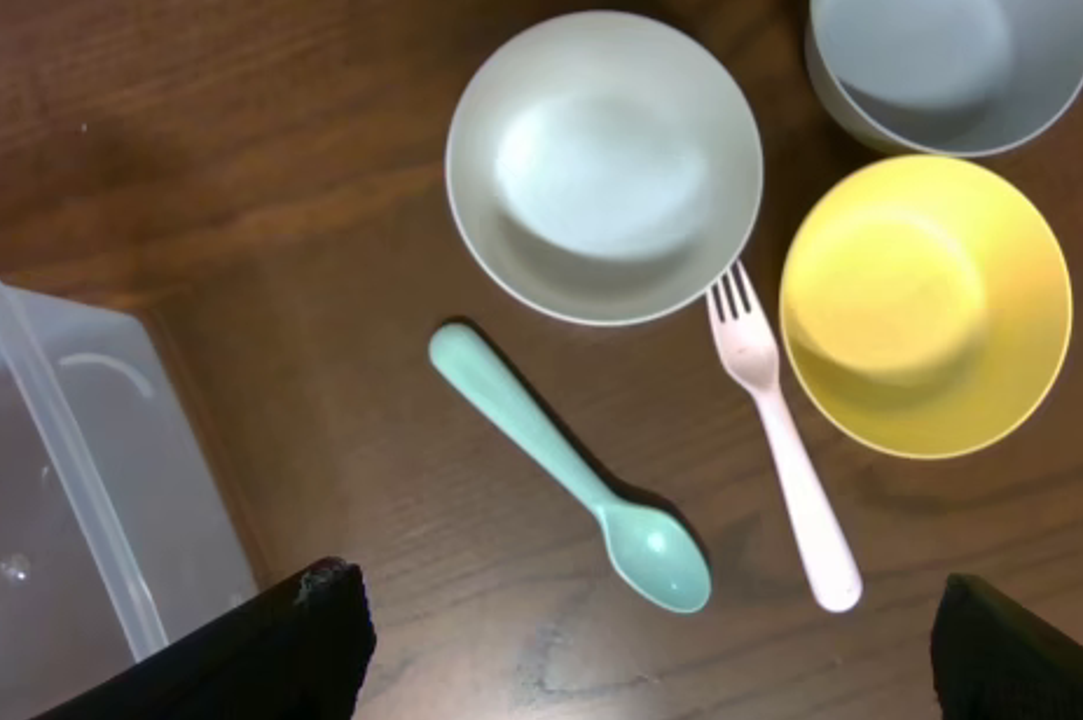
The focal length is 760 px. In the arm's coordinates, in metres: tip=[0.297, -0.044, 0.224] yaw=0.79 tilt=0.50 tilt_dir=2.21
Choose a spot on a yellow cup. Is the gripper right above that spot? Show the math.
Yellow cup: pixel (925, 307)
Spot straight below the gripper: (598, 466)
Offset right in the image ≈ 0.145 m
Offset up in the image ≈ 0.071 m
Image right, in the arm's axes = (cos(yaw), sin(yaw)) = (cos(0.79), sin(0.79)) = (0.704, 0.710)
Image up, in the arm's axes = (-sin(yaw), cos(yaw)) = (-0.710, 0.704)
Move = offset right × image right + offset up × image up = 0.145 × (0.704, 0.710) + 0.071 × (-0.710, 0.704) = (0.052, 0.153) m
Goal = tip + move = (0.297, -0.044) + (0.052, 0.153) = (0.349, 0.109) m
Distance to move = √(0.052² + 0.153²) = 0.162 m
Lined up (within 0.02 m)? 0.162 ≥ 0.02, so no
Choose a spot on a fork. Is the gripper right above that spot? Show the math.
Fork: pixel (737, 321)
Spot straight below the gripper: (598, 466)
Offset right in the image ≈ 0.060 m
Offset up in the image ≈ 0.063 m
Image right, in the arm's axes = (cos(yaw), sin(yaw)) = (cos(0.79), sin(0.79)) = (0.704, 0.710)
Image up, in the arm's axes = (-sin(yaw), cos(yaw)) = (-0.710, 0.704)
Move = offset right × image right + offset up × image up = 0.060 × (0.704, 0.710) + 0.063 × (-0.710, 0.704) = (-0.002, 0.087) m
Goal = tip + move = (0.297, -0.044) + (-0.002, 0.087) = (0.295, 0.043) m
Distance to move = √((-0.002)² + 0.087²) = 0.087 m
Lined up (within 0.02 m)? 0.087 ≥ 0.02, so no
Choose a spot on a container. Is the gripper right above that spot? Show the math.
Container: pixel (73, 562)
Spot straight below the gripper: (598, 466)
Offset right in the image ≈ -0.217 m
Offset up in the image ≈ -0.041 m
Image right, in the arm's axes = (cos(yaw), sin(yaw)) = (cos(0.79), sin(0.79)) = (0.704, 0.710)
Image up, in the arm's axes = (-sin(yaw), cos(yaw)) = (-0.710, 0.704)
Move = offset right × image right + offset up × image up = -0.217 × (0.704, 0.710) + (-0.041) × (-0.710, 0.704) = (-0.124, -0.183) m
Goal = tip + move = (0.297, -0.044) + (-0.124, -0.183) = (0.173, -0.227) m
Distance to move = √((-0.124)² + (-0.183)²) = 0.221 m
Lined up (within 0.02 m)? 0.221 ≥ 0.02, so no
